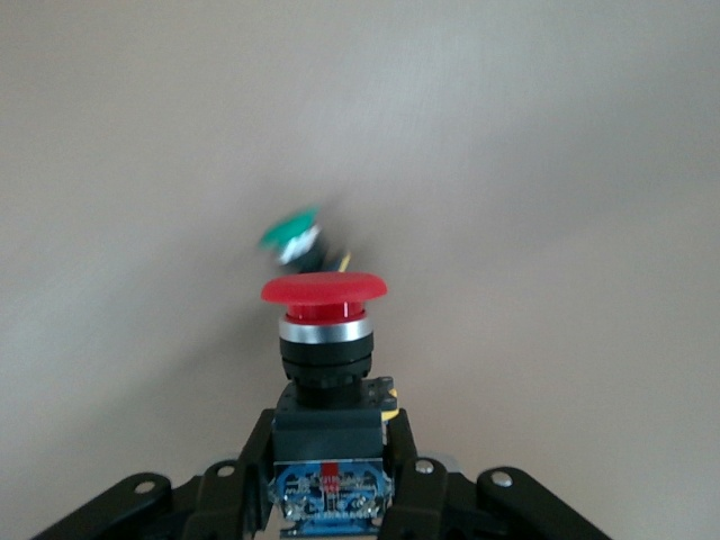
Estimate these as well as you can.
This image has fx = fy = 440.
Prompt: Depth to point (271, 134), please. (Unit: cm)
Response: That's 28.6 centimetres.

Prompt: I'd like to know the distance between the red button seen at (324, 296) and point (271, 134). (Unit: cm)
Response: That's roughly 18.1 centimetres.

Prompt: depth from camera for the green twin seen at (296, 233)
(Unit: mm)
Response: Around 277 millimetres.

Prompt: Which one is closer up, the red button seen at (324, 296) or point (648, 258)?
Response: The red button seen at (324, 296), it seems.

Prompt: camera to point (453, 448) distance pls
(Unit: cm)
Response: Roughly 34.3 centimetres.

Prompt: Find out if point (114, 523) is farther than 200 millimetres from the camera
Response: no

